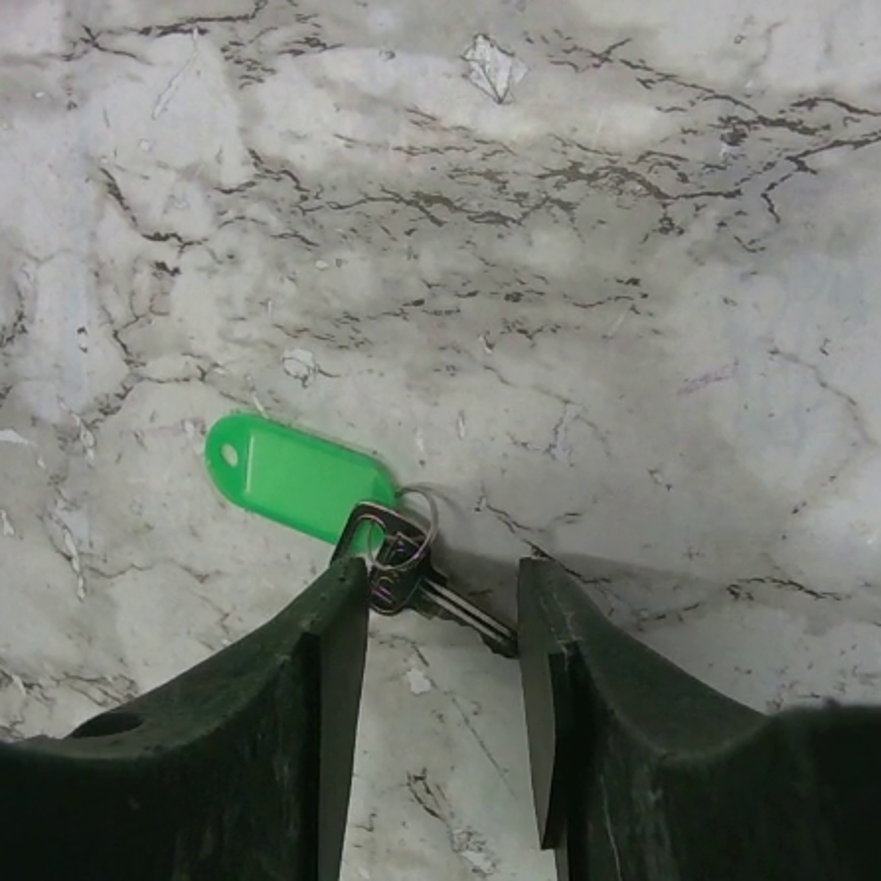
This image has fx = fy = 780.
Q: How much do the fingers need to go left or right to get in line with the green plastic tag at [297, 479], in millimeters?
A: left by 32 millimeters
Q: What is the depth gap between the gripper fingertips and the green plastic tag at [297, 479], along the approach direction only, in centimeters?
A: 2.7 centimeters
